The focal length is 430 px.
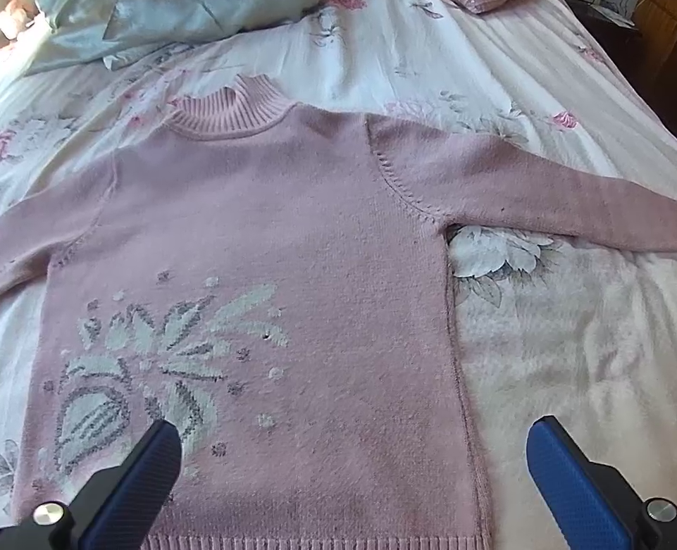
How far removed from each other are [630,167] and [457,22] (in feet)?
1.616

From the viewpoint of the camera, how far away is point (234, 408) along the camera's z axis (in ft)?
1.145

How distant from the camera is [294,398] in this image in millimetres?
354

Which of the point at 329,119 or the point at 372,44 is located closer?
the point at 329,119

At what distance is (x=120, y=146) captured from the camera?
55.0cm

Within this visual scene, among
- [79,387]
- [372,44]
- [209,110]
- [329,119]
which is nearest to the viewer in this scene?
[79,387]

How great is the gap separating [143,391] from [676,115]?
258.3cm

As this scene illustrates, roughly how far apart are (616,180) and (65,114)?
0.905m

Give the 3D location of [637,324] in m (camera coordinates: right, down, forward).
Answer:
(0.334, 0.051, 0.400)

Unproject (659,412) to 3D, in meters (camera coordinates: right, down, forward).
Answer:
(0.335, 0.140, 0.344)

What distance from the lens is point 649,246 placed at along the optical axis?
0.458 meters

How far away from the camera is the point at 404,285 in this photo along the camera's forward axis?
16.32 inches

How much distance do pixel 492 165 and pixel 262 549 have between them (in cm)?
48.2

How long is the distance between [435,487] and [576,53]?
3.132 ft

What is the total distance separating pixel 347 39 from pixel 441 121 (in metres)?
0.288

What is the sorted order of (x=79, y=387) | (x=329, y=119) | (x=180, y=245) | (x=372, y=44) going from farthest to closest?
(x=372, y=44) > (x=329, y=119) > (x=180, y=245) > (x=79, y=387)

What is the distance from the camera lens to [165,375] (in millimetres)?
363

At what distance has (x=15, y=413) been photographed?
34.0 cm

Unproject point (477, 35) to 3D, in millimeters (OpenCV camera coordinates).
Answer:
(287, -512, 784)

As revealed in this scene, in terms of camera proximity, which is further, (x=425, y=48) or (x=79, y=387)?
(x=425, y=48)

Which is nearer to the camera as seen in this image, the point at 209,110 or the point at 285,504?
the point at 285,504

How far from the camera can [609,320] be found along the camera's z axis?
1.322 ft

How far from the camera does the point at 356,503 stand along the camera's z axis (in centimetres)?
30.8
